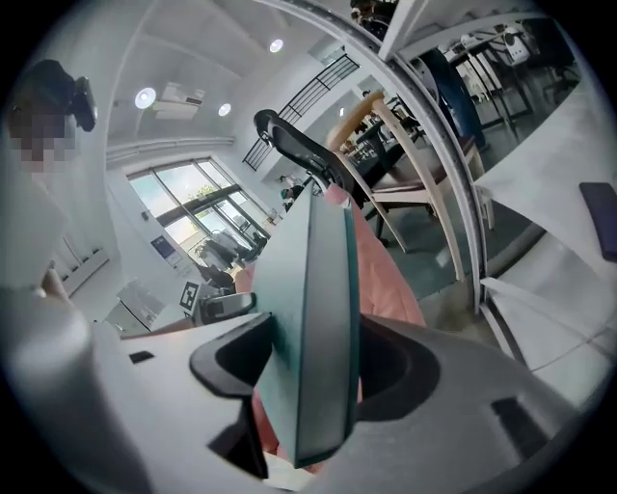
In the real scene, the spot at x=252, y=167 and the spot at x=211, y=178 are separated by 219.2 centimeters, point to point.
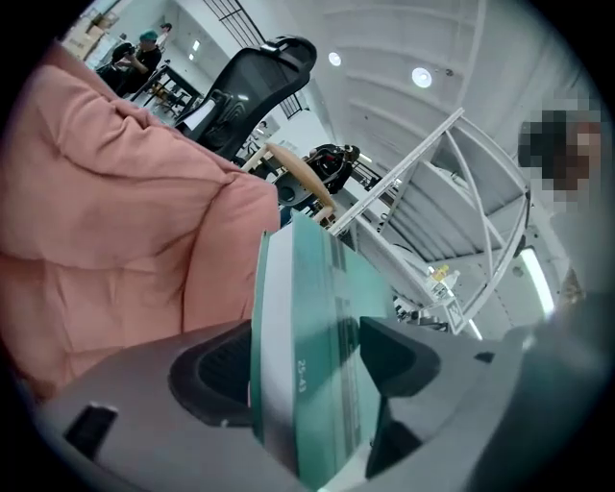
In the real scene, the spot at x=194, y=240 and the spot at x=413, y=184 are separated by 100.5 centimeters, point to point.
